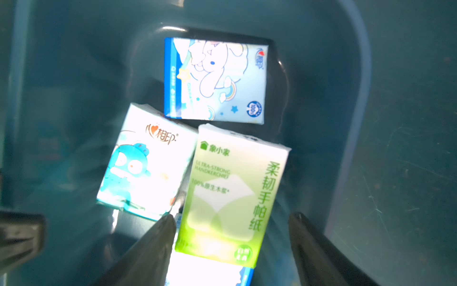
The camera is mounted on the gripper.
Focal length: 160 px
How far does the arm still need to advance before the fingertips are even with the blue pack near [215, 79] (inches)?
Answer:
That'd be 2.1 inches.
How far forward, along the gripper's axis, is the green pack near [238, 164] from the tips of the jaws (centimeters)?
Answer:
Approximately 1.2 centimeters.
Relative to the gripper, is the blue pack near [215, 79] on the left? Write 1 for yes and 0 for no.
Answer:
1
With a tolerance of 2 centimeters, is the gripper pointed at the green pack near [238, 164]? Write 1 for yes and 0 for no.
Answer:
0
